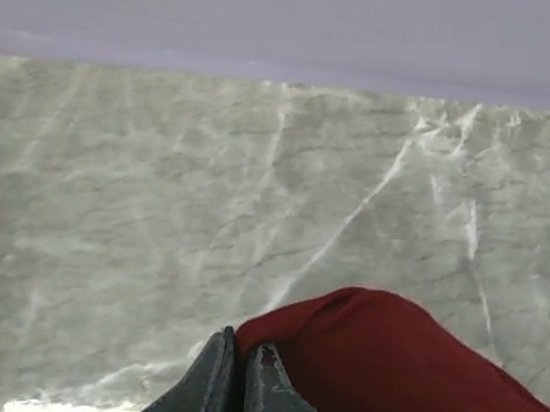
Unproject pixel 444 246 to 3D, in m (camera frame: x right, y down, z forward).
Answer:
(0.087, 0.021, 0.318)

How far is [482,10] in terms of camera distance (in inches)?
11.75

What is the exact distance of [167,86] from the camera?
0.336 meters

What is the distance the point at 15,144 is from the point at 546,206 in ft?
0.910

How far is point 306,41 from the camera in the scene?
323mm

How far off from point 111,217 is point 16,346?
7.6cm

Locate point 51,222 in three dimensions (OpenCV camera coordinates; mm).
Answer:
(-110, 8, 305)

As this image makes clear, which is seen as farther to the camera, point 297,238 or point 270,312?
point 297,238

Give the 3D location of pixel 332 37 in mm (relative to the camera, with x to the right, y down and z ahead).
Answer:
(28, -83, 319)

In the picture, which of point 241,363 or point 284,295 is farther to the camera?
point 284,295

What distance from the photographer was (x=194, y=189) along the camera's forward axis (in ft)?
1.041

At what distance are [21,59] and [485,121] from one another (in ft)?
0.822

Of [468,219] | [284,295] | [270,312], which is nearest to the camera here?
[270,312]

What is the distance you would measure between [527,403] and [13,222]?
0.264 m

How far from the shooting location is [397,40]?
0.317m

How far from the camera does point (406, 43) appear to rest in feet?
1.047

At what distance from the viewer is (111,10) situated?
1.019 feet

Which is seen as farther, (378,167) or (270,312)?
(378,167)

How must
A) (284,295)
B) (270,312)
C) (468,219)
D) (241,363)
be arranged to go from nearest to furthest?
(241,363) → (270,312) → (284,295) → (468,219)

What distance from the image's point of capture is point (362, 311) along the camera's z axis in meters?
0.293

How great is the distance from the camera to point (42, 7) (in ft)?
1.030

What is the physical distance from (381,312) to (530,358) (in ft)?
0.263

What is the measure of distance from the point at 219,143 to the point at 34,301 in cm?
12.1
